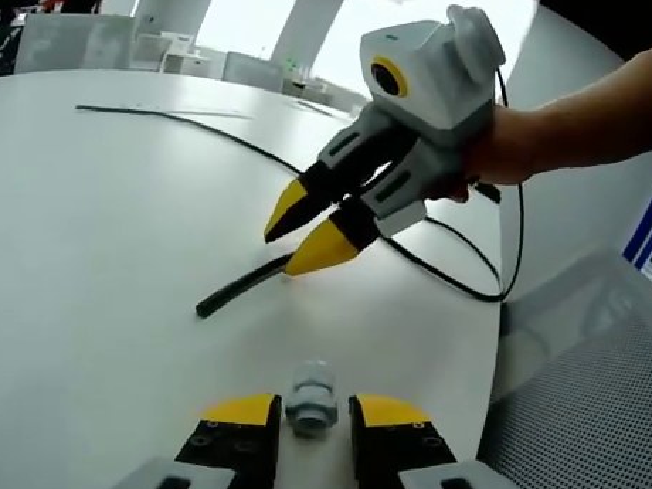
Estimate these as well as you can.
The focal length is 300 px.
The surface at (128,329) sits 5 in from the camera.
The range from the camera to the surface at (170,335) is 5 in.
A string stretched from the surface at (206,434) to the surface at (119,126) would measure 16 in.
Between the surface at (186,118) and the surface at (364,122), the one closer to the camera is the surface at (364,122).
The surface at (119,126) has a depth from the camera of 12 in.
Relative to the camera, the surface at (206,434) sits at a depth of 3 in.
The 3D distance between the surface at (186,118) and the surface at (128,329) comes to 17 in.
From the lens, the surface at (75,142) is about 9 in away.
